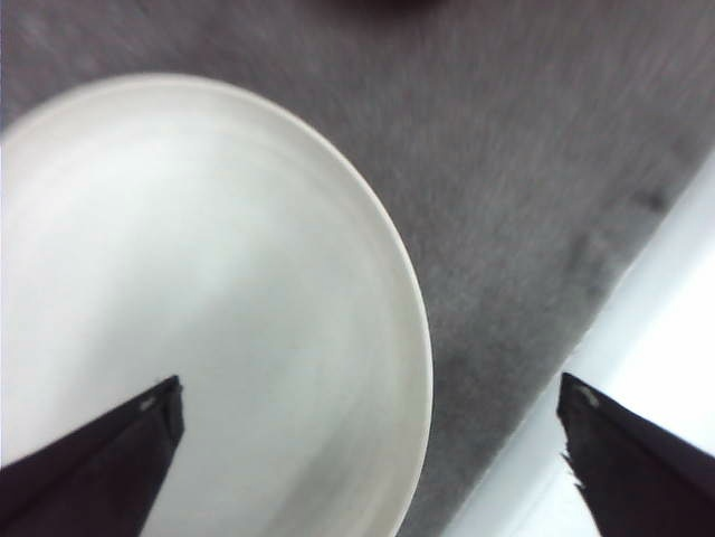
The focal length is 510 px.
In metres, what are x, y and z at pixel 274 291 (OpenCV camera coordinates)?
(-0.037, 0.009, 0.191)

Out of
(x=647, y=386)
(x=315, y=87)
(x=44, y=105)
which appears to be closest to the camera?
(x=647, y=386)

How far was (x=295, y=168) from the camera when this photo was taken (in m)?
0.18

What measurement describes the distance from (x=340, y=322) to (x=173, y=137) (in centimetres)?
9.4

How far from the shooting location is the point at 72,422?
20.3 centimetres

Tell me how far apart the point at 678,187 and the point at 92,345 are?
0.736 ft

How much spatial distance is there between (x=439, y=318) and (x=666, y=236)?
81mm

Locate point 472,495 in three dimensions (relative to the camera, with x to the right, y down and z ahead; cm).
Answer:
(3.5, 8.0, 18.0)

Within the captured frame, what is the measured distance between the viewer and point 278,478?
0.616ft

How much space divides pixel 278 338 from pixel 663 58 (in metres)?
0.17

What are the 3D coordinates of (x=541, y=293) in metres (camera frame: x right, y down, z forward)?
(0.059, 0.009, 0.177)

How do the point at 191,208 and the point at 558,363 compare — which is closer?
the point at 558,363

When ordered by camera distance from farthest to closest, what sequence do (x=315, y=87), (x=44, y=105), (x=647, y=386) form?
(x=44, y=105) → (x=315, y=87) → (x=647, y=386)

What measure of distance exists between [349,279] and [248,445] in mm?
74

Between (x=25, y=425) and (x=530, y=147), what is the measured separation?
0.22m

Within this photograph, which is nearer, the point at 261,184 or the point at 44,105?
the point at 261,184

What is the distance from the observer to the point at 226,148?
7.46 inches

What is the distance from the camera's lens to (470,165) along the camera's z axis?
18.3 centimetres

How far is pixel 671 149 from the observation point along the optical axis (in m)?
0.17

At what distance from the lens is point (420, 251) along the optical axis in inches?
7.28

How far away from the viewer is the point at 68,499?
0.08 metres

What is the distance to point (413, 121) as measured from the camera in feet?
0.61

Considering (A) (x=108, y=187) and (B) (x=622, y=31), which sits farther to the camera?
(A) (x=108, y=187)
